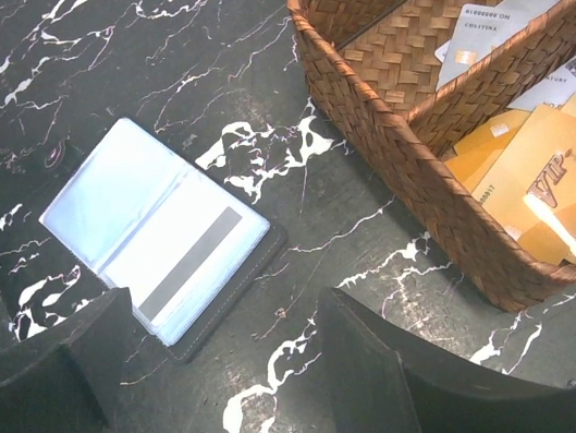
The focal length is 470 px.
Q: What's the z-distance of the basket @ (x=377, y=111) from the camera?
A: Close to 22.1 cm.
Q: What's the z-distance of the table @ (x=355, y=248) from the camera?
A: Close to 28.3 cm.
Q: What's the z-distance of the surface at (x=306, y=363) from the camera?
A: Close to 26.8 cm.
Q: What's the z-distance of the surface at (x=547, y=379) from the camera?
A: Close to 24.8 cm.
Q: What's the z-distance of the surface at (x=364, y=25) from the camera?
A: Close to 31.6 cm.
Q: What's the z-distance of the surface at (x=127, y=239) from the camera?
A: Close to 30.1 cm.
